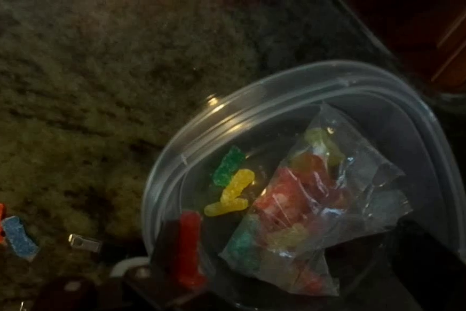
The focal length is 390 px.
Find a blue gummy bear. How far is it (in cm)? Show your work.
Pixel: (26, 249)
Edges: (5, 218), (31, 257)
Size in the image = √((31 - 5)² + (257 - 218)²) = 47 px
Real size ≈ 3.1 cm
Depth = focal length × real size / size in the image = 390 × 3.1 / 47 = 25.7 cm
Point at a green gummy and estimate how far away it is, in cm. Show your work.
Pixel: (235, 156)
Edges: (216, 185), (239, 150)
Size in the image = √((239 - 216)² + (185 - 150)²) = 42 px
Real size ≈ 2.8 cm
Depth = focal length × real size / size in the image = 390 × 2.8 / 42 = 26.0 cm
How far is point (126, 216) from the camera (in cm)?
27.3
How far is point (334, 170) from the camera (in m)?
0.23
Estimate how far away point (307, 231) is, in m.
0.23
